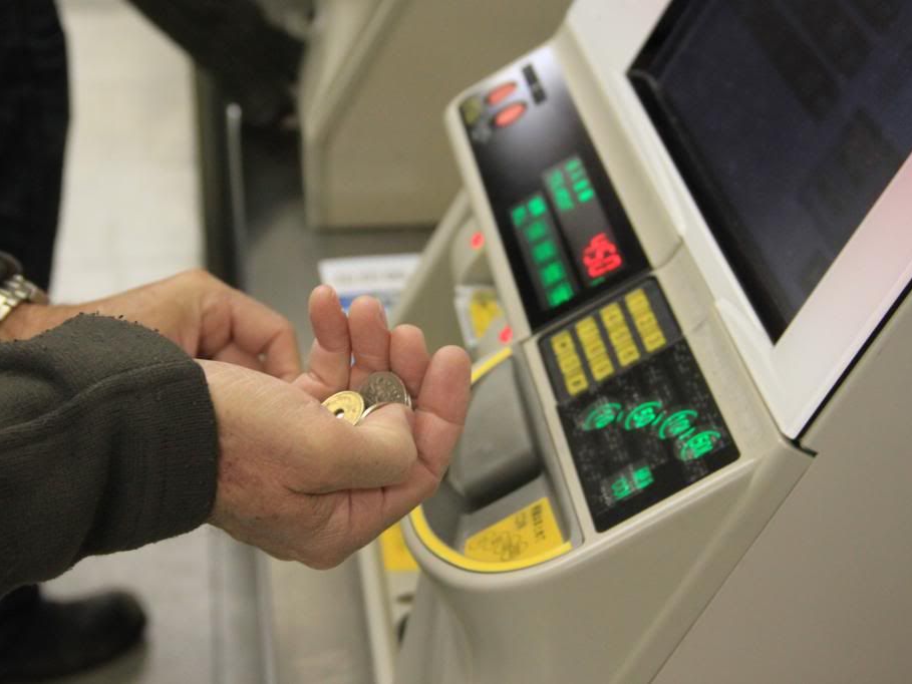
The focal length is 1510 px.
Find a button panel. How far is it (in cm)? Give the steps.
Position in the image: (634, 406)
Opposite edges: (610, 301), (655, 502)
Size in the image = sqrt((655 - 610)^2 + (502 - 301)^2) = 206 px
True size ≈ 10.2 cm
Distance from the camera = focal length * true size / size in the image = 1510 * 10.2 / 206 = 74.8 cm
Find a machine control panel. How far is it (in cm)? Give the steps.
Position in the image: (590, 298)
Opposite edges: (504, 72), (668, 495)
Size in the image = sqrt((668 - 504)^2 + (495 - 72)^2) = 454 px
True size ≈ 24.1 cm
Distance from the camera = focal length * true size / size in the image = 1510 * 24.1 / 454 = 80.2 cm
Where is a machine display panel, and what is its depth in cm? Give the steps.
Position in the image: (549, 193)
Opposite edges: (510, 71), (586, 301)
Size in the image = sqrt((586 - 510)^2 + (301 - 71)^2) = 242 px
True size ≈ 13.9 cm
Distance from the camera = focal length * true size / size in the image = 1510 * 13.9 / 242 = 86.7 cm
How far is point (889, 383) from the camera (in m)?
0.657
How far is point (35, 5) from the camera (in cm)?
116.1
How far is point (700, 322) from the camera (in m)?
0.744
